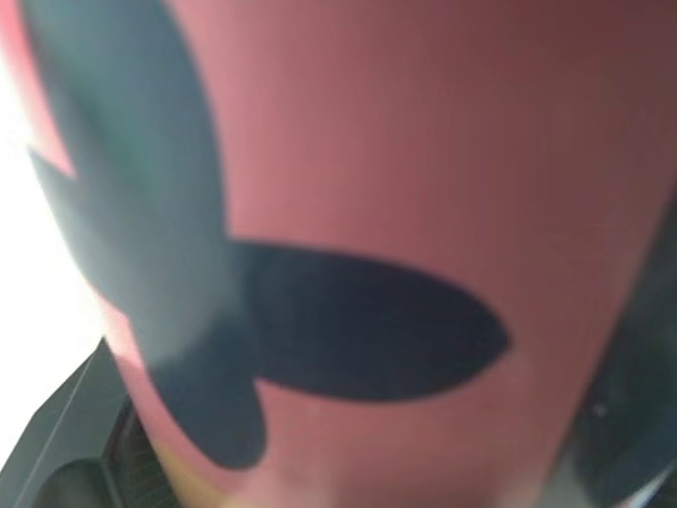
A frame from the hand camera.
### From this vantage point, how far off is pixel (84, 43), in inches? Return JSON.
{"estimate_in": 2.1}

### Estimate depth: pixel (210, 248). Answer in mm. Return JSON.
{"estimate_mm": 61}

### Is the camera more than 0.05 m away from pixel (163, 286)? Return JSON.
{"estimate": true}

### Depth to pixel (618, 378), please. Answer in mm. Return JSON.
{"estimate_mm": 67}

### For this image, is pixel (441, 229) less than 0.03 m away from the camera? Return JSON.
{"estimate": false}

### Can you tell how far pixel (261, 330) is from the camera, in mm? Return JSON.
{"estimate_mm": 66}

